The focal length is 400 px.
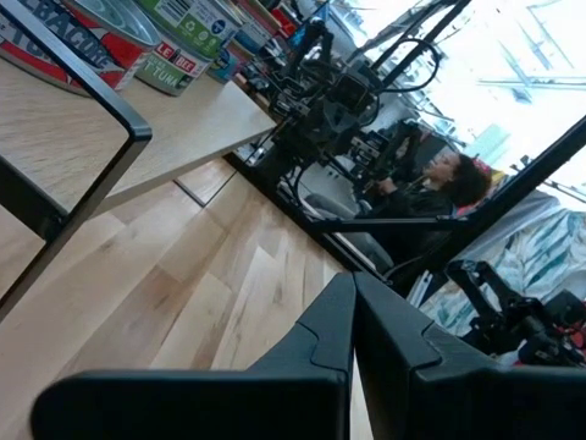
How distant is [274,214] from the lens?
705 millimetres

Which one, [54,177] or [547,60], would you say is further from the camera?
[547,60]

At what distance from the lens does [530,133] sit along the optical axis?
11.063 ft

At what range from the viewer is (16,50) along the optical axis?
0.146 meters

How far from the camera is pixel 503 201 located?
0.728 m

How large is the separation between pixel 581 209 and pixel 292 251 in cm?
305.2

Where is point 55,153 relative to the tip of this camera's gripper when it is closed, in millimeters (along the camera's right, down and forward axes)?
(-94, -42, 25)

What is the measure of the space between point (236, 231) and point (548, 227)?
313.0cm

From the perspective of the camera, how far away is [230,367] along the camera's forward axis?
0.338 m

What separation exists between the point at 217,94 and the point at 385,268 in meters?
0.610

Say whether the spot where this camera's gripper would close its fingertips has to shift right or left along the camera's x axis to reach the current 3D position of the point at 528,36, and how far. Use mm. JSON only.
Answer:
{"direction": "right", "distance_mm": 1927}

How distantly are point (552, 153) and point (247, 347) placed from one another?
26.06 inches

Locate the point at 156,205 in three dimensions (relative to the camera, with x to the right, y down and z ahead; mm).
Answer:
(-148, -15, 444)

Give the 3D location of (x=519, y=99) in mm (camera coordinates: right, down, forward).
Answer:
(1972, -1048, 3309)

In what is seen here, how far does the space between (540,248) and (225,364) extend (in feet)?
10.188

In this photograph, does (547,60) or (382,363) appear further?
(547,60)

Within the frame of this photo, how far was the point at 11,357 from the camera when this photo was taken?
0.727 feet

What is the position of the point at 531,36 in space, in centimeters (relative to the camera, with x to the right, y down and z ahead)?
(197.4, -152.2, 313.2)

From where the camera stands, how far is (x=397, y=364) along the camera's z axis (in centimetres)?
6.5

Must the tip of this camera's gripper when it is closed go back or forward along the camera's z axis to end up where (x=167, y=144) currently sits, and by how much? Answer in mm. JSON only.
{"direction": "forward", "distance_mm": 96}

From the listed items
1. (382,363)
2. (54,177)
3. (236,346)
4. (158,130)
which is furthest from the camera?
(236,346)

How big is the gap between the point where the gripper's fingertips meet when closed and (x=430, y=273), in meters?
0.727

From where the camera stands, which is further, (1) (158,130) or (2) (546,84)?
(2) (546,84)

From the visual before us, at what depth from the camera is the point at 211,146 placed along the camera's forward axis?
251 mm

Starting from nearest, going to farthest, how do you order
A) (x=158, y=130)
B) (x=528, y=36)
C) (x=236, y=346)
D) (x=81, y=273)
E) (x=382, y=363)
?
1. (x=382, y=363)
2. (x=158, y=130)
3. (x=81, y=273)
4. (x=236, y=346)
5. (x=528, y=36)

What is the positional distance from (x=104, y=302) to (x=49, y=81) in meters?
0.183

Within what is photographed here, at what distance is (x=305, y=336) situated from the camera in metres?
0.068
